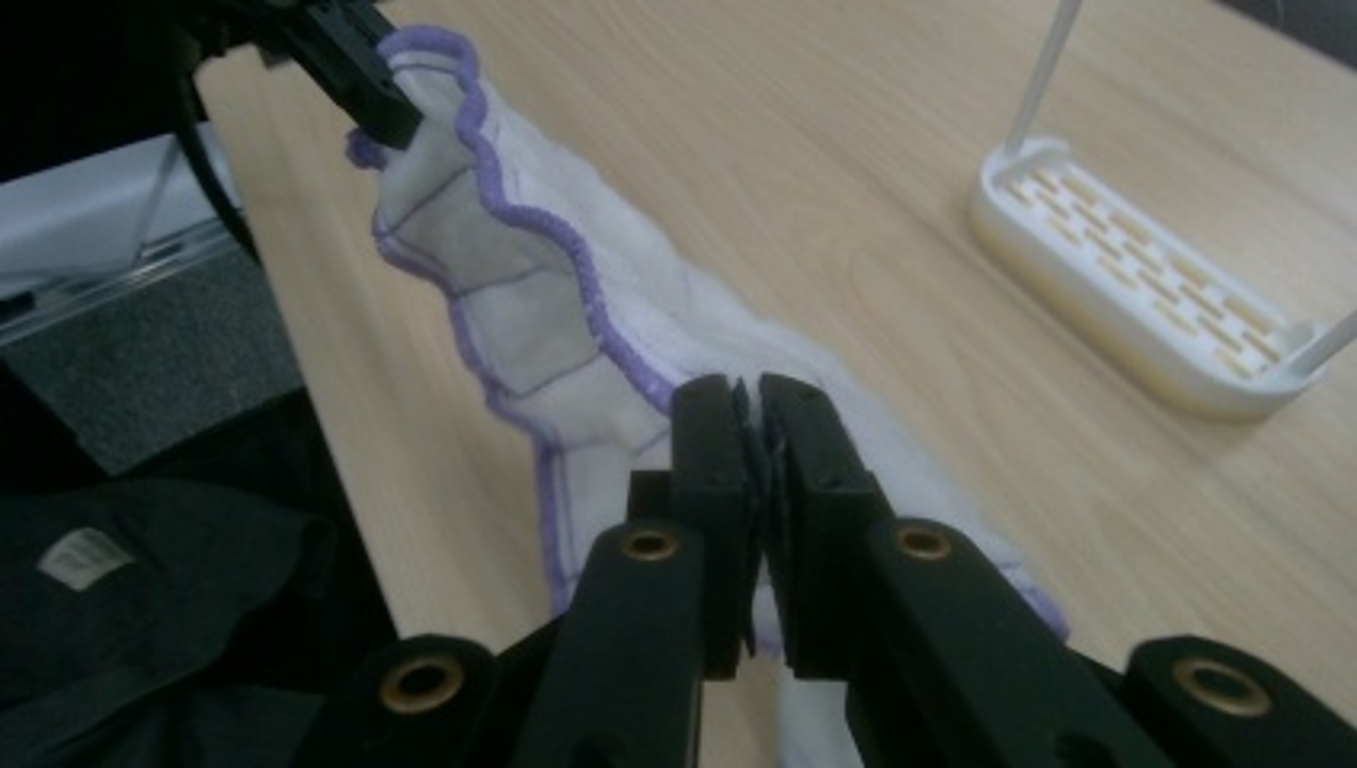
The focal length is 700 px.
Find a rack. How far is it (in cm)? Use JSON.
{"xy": [1144, 289], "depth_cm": 31.2}
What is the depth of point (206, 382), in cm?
111.2
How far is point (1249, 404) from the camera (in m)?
0.27
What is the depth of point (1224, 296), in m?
0.31
